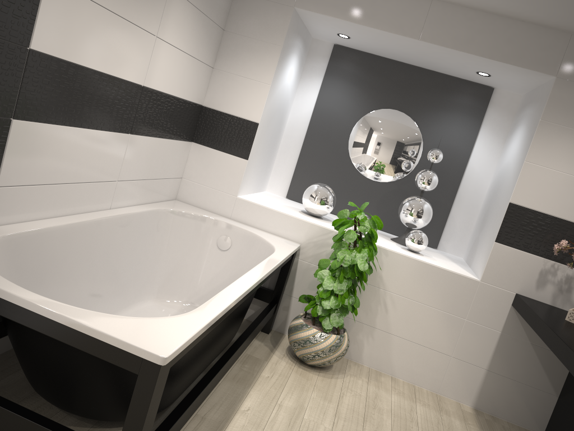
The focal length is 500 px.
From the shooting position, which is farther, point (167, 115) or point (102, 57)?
point (167, 115)

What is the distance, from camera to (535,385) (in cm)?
330

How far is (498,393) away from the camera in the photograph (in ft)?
11.0

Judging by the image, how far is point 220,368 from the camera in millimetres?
2361

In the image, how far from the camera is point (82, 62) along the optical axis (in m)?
2.23

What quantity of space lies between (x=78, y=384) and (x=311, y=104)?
10.2ft

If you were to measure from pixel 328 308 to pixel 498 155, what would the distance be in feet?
6.64

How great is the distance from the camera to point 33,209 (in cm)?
223

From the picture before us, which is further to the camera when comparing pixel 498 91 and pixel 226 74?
pixel 498 91

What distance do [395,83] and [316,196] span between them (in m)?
1.24

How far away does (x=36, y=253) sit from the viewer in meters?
2.19

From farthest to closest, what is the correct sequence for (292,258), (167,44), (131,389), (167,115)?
(292,258), (167,115), (167,44), (131,389)

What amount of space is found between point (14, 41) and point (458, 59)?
2795mm

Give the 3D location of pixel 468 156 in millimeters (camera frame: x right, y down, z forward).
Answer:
(1491, -346, 4074)

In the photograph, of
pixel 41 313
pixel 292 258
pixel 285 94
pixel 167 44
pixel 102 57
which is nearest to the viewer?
pixel 41 313

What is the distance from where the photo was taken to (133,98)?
273 cm

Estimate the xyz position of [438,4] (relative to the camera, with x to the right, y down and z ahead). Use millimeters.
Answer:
(1000, -1281, 3277)

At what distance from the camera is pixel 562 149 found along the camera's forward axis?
3177 millimetres

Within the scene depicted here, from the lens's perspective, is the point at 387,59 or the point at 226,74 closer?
the point at 226,74

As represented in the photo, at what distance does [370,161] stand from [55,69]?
8.89 ft

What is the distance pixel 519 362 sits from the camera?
331 cm

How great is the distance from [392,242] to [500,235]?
31.1 inches

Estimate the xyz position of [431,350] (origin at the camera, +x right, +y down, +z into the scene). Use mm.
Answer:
(995, 1042, 3426)
